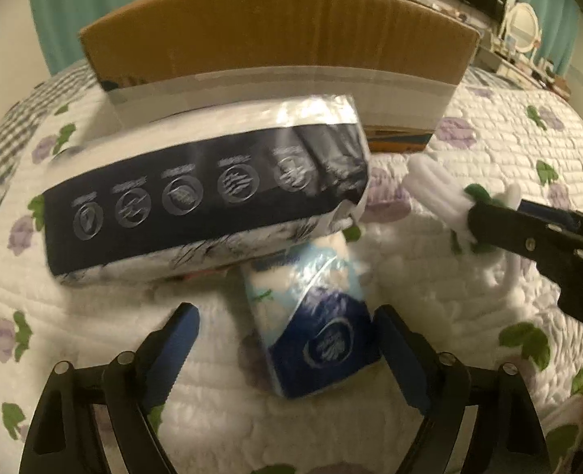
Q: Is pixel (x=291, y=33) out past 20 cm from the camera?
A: no
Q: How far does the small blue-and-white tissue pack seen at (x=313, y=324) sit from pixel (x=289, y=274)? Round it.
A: 2 cm
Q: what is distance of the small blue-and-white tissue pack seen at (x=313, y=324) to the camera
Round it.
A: 10 cm
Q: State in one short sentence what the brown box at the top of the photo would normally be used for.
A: It is normally used for holding or storing things.
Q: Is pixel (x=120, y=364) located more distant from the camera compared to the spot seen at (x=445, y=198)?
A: no
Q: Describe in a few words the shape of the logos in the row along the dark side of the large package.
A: round, like circles
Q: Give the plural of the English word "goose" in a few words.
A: geese
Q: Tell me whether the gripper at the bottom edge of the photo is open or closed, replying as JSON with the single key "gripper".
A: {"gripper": "open"}
